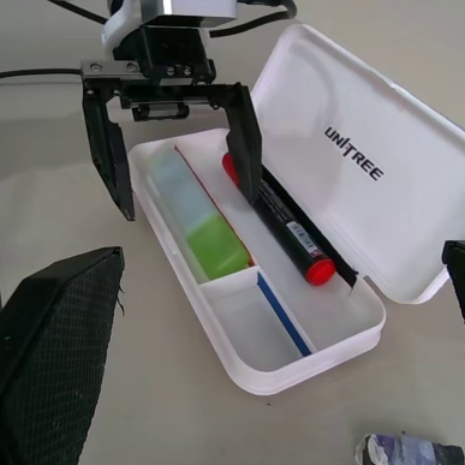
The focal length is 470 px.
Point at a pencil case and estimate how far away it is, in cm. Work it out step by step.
Position in the image: (435, 190)
Edges: (189, 297), (432, 108)
Span in the image = √((432 - 189)² + (297 - 108)²) = 308 px
Real span ≈ 15.9 cm
Depth = focal length × real span / span in the image = 470 × 15.9 / 308 = 24.3 cm
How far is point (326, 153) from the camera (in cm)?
29.3
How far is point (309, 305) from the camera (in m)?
0.267
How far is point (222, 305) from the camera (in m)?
0.263
